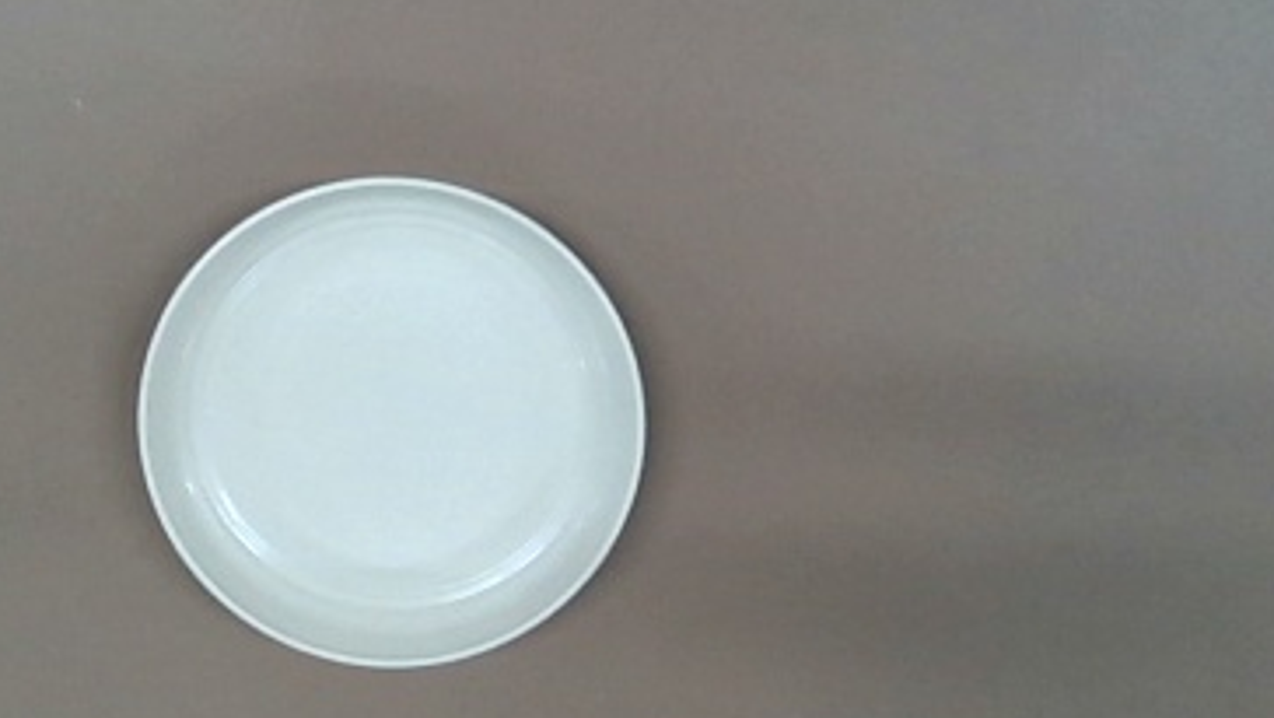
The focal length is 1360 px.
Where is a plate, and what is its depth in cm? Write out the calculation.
Location: (393, 422)
Edges: (138, 423), (645, 423)
Size in the image = 645 − 138 = 507 px
Actual size ≈ 19.9 cm
Distance from the camera = focal length × actual size / size in the image = 1360 × 19.9 / 507 = 53.4 cm
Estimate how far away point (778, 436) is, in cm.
55.4
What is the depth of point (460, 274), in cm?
53.7
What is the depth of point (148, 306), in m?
0.547
